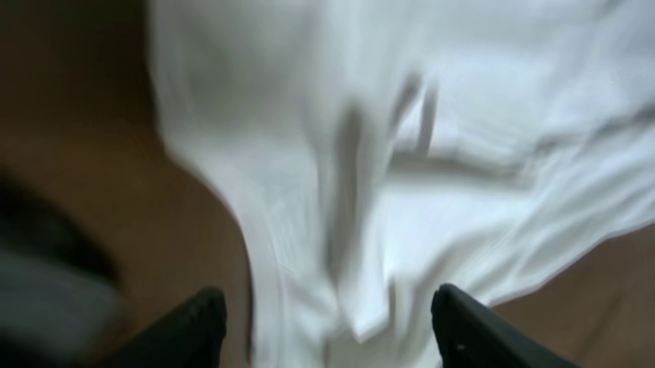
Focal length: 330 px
Which of these two is further from the camera: the spot at pixel (616, 104), the spot at pixel (33, 107)? Answer in JSON.

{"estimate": "spot at pixel (616, 104)"}

Judging by depth only, is the spot at pixel (28, 69) nearer to the viewer than the spot at pixel (639, 273)? Answer in JSON.

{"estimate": true}

need distance the spot at pixel (424, 141) to the spot at pixel (33, 107)
(in inches) Answer in JSON.

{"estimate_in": 9.4}

